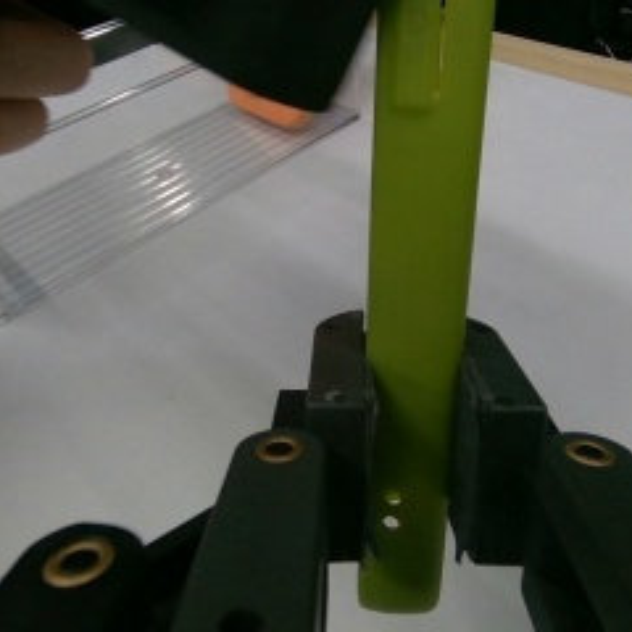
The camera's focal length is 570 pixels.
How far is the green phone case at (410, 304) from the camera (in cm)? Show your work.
True size ≈ 1.4 cm
Opposite edges: (369, 302), (464, 308)
Apparent size = √((464 − 369)² + (308 − 302)²) = 95 px
Depth = focal length × true size / apparent size = 570 × 1.4 / 95 = 8.4 cm
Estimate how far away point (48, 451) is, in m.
0.21
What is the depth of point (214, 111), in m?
0.40
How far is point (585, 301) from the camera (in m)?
0.24
